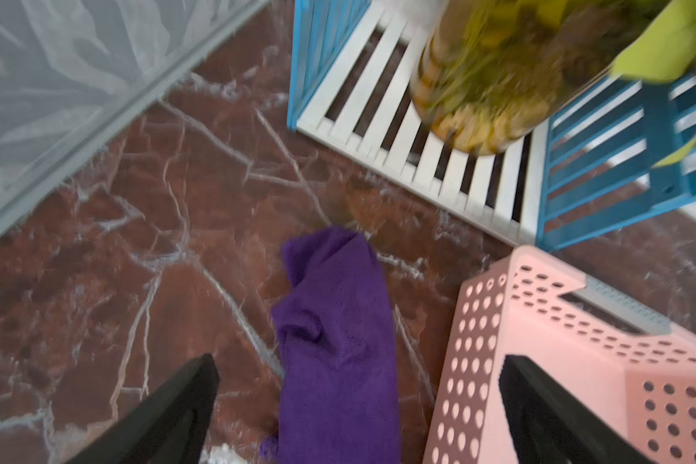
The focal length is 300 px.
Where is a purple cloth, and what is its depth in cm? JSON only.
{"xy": [339, 414], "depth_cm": 20.2}
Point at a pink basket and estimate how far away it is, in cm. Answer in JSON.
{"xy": [656, 381], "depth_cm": 26.8}
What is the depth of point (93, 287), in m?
0.218
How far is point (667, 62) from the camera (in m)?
0.124
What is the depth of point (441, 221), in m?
0.311
